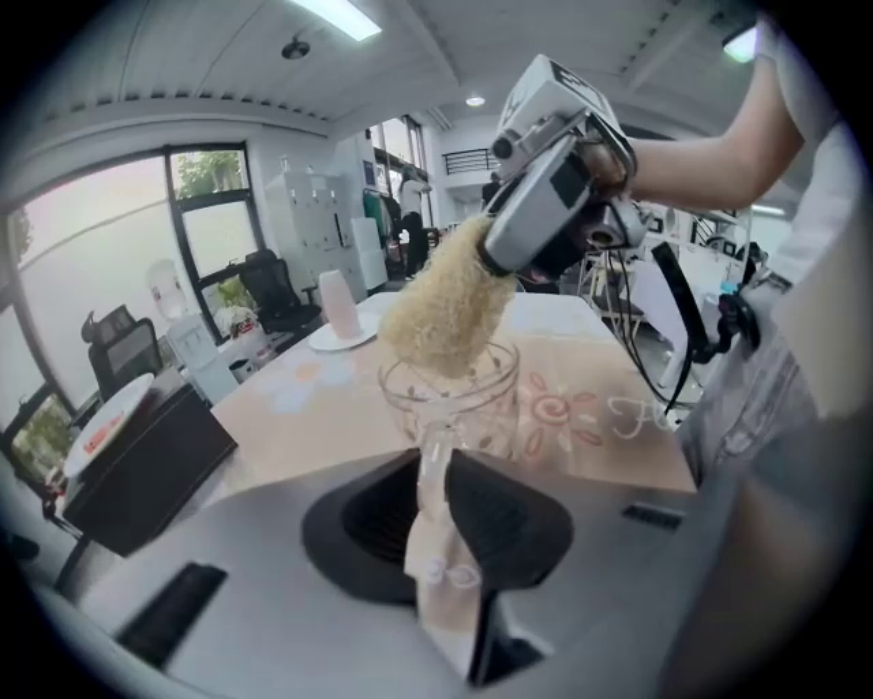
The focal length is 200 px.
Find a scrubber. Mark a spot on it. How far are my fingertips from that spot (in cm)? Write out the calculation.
Where the fingertips would meet: pixel (446, 442), depth ≈ 11.0 cm
Scrubber: pixel (445, 311), depth ≈ 9.4 cm
Forward = object depth - fingertip depth = 9.4 - 11.0 = -1.6 cm
Right of the fingertips ≈ -0.2 cm
Down from the fingertips ≈ -7.0 cm
Total distance = √(forward² + right² + down²) = √((-1.6)² + (-0.2)² + (-7.0)²) = 7.2 cm
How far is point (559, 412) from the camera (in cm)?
18.6
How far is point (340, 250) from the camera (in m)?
2.20
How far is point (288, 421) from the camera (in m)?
0.21
